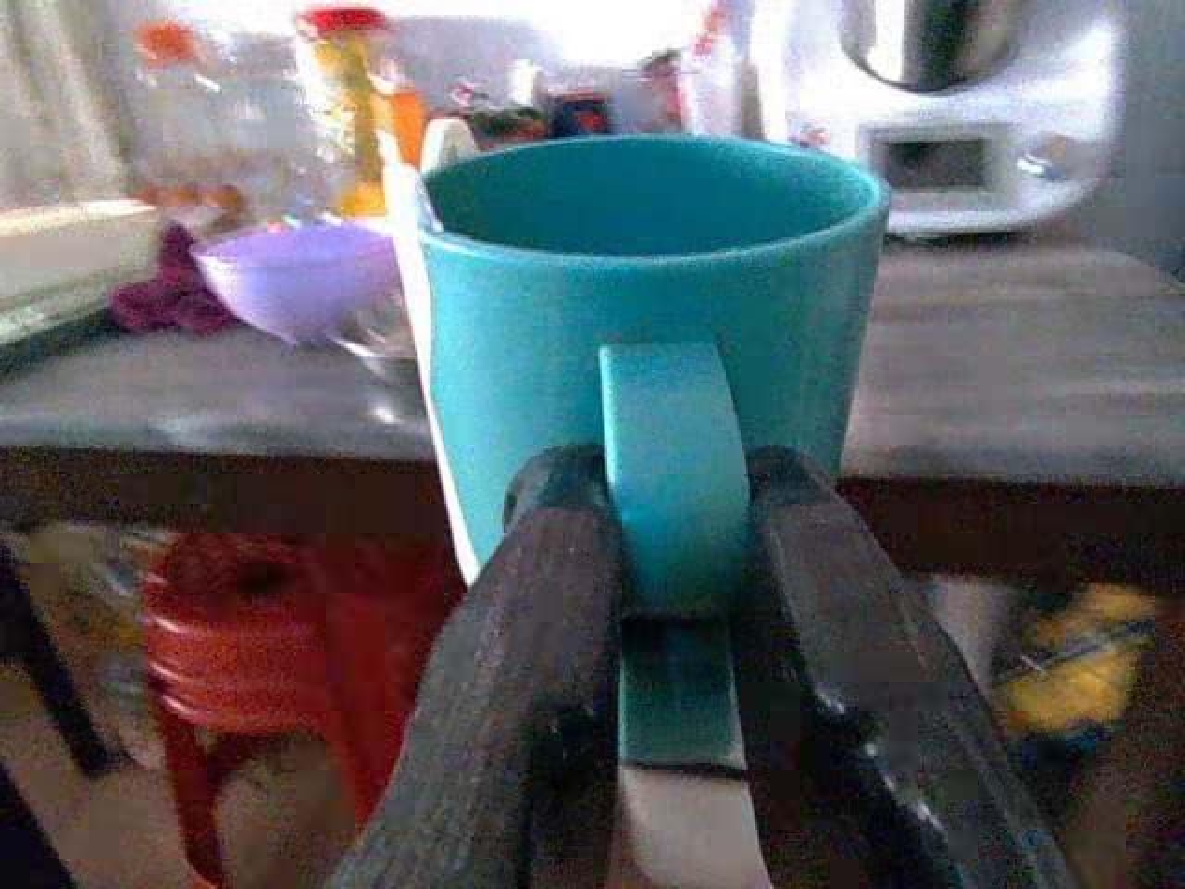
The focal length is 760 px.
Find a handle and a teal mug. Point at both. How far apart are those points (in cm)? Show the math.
Handle: at (495, 662), depth ≈ 5.9 cm
Teal mug: at (656, 297), depth ≈ 8.9 cm
Difference across the image ≈ 3.7 cm
Depth difference = 8.9 − 5.9 = 3.0 cm
Straight-line distance = √(difference across the image² + depth difference²) = √(3.7² + 3.0²) = 4.8 cm
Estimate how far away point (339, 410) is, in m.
0.387
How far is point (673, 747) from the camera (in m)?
0.093
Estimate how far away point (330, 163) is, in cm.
93.7
